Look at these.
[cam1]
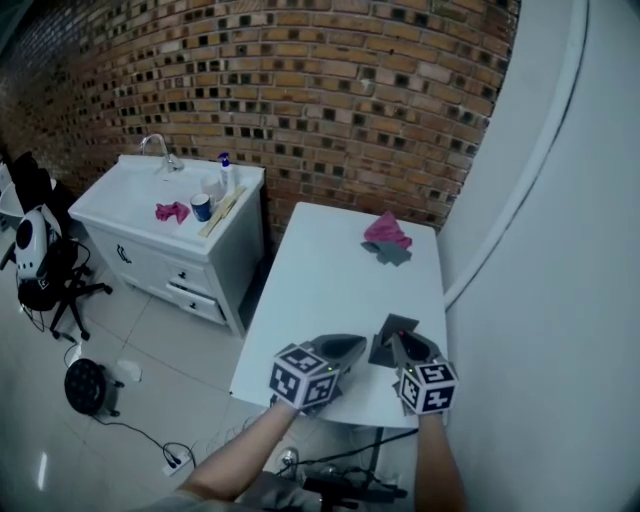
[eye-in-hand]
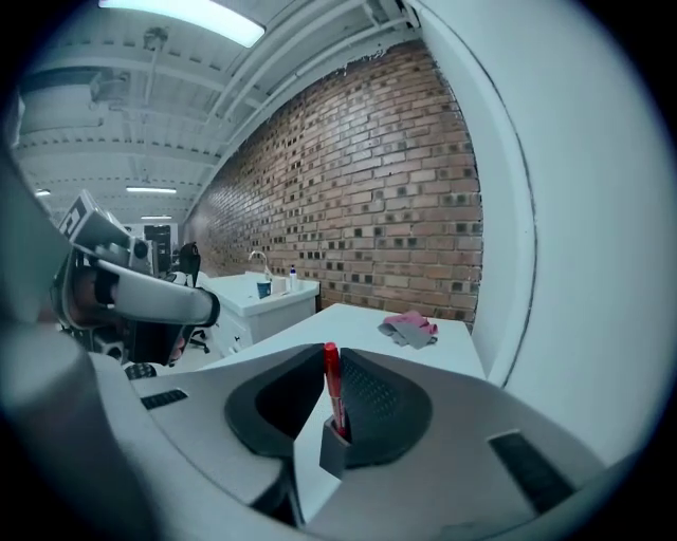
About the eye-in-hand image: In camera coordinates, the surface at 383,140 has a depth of 26.9 in.
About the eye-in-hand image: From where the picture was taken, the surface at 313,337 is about 19.3 in away.
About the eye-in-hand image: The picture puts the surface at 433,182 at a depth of 23.4 in.
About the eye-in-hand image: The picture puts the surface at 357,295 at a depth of 34.0 in.
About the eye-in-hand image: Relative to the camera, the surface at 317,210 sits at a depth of 38.0 in.
